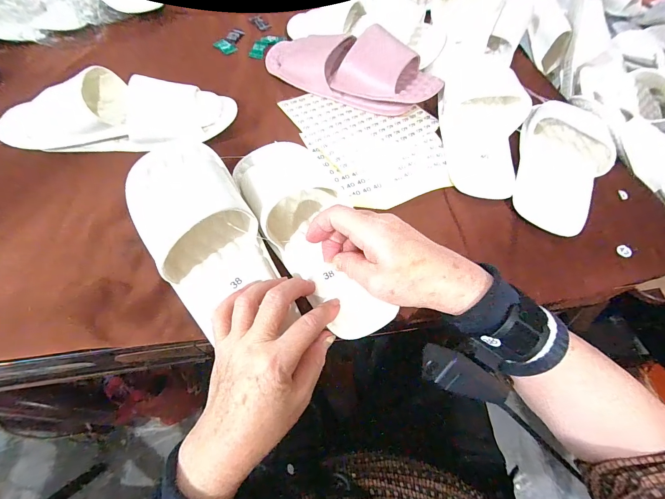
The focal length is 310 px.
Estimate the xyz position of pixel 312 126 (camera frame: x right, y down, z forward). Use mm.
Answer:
(-27, -166, 414)

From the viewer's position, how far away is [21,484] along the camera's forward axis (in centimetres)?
84.3

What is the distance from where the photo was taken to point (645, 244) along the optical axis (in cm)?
33.0

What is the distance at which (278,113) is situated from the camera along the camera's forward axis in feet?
1.390

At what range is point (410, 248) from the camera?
22.2cm

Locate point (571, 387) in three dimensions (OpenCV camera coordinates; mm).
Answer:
(177, 102, 228)

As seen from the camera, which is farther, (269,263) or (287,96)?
(287,96)

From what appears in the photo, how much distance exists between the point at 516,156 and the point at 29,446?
1.386 meters

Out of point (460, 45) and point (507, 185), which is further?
point (460, 45)

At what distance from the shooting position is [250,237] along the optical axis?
0.943ft

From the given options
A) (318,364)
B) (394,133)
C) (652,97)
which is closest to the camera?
(318,364)

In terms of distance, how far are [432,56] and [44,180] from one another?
0.543 meters

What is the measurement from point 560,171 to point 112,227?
1.703ft

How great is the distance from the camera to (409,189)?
14.14 inches

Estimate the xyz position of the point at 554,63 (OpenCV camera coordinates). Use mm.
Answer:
(429, -359, 596)

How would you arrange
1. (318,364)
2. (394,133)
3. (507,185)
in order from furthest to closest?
(394,133), (507,185), (318,364)

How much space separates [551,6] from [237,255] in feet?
2.138

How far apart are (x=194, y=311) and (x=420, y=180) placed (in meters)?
0.281

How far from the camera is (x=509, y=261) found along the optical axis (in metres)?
0.319

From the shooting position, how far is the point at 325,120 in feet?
1.383

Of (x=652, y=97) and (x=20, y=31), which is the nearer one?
(x=20, y=31)

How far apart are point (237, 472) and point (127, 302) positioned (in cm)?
17.0

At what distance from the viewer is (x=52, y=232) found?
1.024ft
